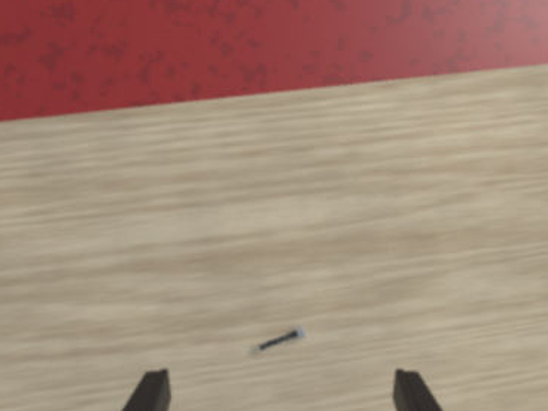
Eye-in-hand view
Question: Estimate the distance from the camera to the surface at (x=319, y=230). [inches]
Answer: Approximately 7.2 in

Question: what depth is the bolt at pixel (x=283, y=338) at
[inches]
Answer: Approximately 7.0 in

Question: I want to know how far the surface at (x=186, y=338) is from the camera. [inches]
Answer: Approximately 7.1 in

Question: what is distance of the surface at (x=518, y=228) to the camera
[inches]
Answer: Approximately 7.4 in

